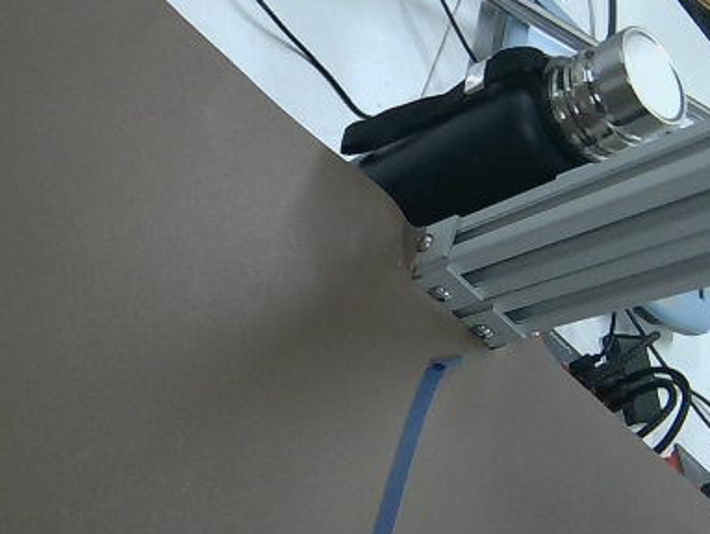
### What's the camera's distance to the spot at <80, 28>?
33.3 cm.

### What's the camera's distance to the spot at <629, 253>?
36.7 cm.

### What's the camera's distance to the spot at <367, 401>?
38.2 cm.

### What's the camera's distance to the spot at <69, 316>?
29.8 cm.

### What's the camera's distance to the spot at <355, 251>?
40.3 cm.

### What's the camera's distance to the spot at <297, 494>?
34.2 cm.

